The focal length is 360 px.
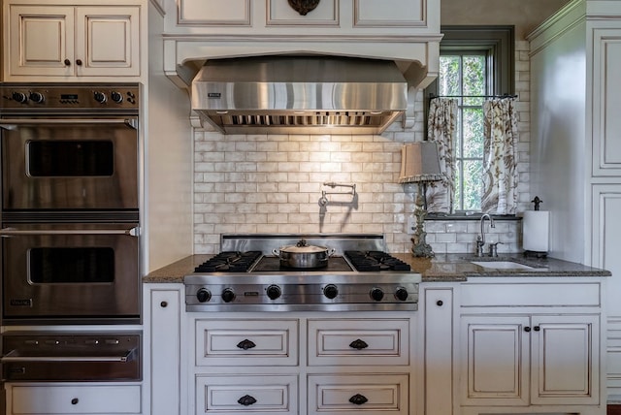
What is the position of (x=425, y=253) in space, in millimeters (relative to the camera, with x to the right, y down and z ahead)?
(778, 312, 2408)

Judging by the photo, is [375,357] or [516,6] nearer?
[375,357]

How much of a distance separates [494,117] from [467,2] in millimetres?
896

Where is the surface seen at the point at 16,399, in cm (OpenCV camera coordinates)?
(-148, 97, 180)

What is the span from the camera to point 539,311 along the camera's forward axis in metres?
1.93

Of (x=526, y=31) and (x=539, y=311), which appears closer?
(x=539, y=311)

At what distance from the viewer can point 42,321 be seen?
181 cm

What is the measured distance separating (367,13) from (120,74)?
4.58 ft

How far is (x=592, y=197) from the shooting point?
7.14 feet

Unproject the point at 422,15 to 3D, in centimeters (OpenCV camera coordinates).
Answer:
(65, -111, 205)

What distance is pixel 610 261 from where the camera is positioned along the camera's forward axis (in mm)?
2195

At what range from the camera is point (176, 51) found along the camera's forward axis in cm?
205

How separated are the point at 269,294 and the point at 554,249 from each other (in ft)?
6.59

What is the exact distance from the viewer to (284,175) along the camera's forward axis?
2.58m

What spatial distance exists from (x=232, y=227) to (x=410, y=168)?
1.32m

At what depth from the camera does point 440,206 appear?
8.51 feet

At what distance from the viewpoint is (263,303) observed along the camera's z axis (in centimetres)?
182

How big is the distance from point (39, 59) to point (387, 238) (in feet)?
7.62

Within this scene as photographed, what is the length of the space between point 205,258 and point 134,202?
0.72 m

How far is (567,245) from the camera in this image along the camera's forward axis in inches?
91.5
